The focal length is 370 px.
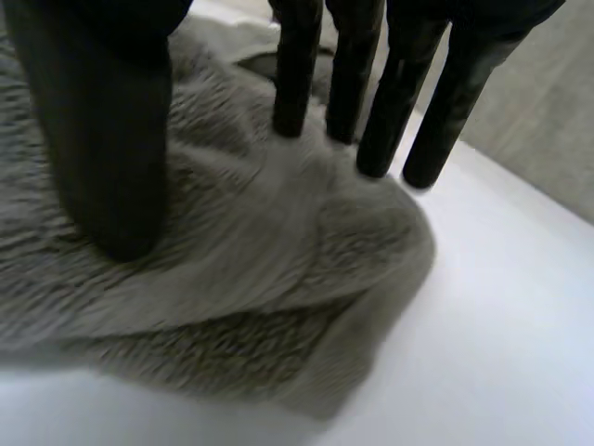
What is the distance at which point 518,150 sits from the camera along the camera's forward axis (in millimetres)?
515

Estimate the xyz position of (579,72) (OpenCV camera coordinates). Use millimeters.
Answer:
(360, -185, 456)

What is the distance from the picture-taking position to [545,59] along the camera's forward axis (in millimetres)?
480

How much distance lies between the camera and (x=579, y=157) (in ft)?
1.53

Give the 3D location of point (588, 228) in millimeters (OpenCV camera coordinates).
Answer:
(367, 10, 450)

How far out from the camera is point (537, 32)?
0.48 meters

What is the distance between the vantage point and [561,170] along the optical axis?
1.582ft

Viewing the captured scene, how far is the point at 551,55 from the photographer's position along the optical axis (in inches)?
18.64

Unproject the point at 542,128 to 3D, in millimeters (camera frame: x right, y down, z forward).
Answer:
(337, -124, 491)

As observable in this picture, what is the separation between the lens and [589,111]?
45.4 cm

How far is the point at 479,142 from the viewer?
1.808 ft

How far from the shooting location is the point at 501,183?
1.521 feet
